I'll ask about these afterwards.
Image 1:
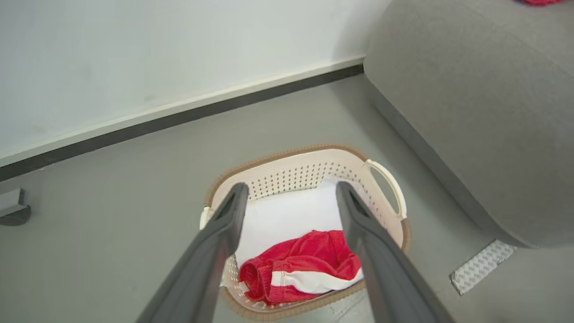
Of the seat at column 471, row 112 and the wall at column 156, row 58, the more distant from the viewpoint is the wall.
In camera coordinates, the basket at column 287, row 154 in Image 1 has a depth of forty centimetres.
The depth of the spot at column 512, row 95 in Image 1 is thirty-one centimetres.
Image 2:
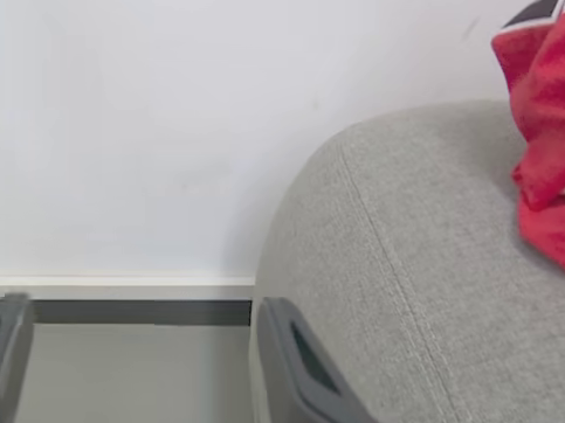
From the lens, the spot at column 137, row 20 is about forty-nine centimetres away.
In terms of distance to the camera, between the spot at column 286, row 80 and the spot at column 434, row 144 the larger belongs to the spot at column 286, row 80.
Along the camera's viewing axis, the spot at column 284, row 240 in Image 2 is forty centimetres out.
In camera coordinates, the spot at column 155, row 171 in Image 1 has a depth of fifty-four centimetres.
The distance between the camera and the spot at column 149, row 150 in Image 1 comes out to fifty-seven centimetres.
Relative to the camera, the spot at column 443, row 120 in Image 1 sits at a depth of forty-two centimetres.
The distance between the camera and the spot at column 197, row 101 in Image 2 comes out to fifty-three centimetres.
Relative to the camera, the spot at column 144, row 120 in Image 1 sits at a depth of fifty-six centimetres.
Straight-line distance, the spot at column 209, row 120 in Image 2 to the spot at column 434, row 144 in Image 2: twenty-five centimetres.
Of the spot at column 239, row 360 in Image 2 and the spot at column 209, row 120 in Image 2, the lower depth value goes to the spot at column 209, row 120 in Image 2.
